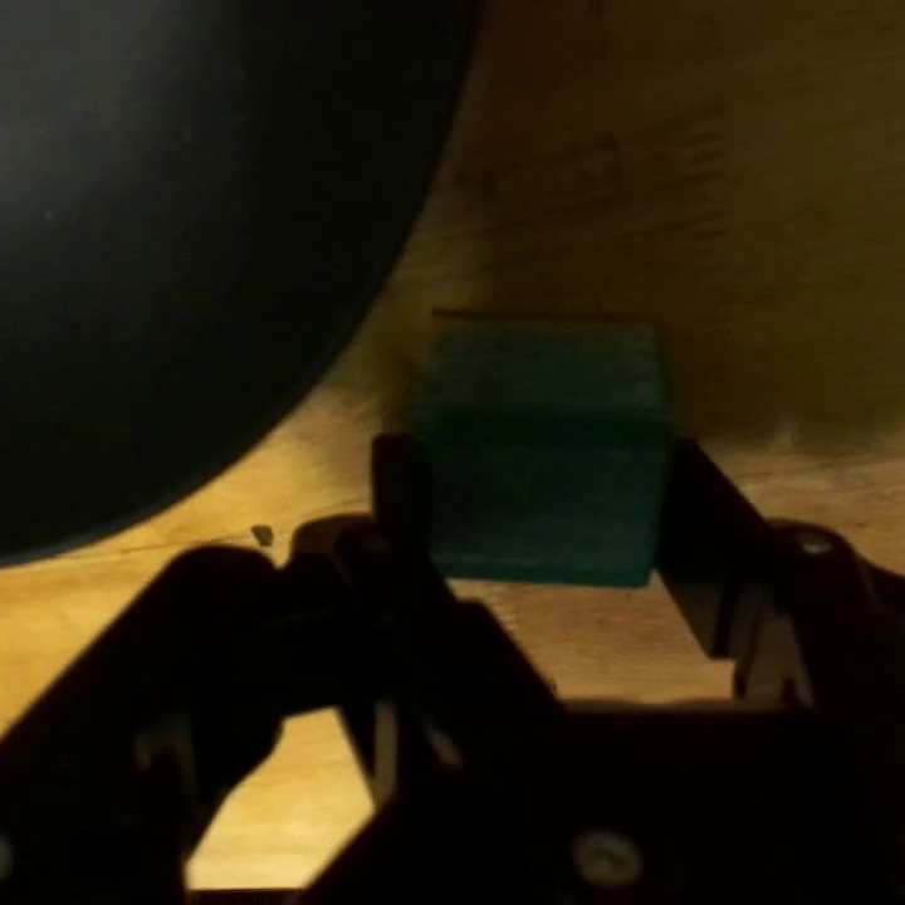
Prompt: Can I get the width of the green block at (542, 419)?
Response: 1.5 inches wide.

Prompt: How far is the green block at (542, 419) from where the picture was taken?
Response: Maybe 5.5 inches.

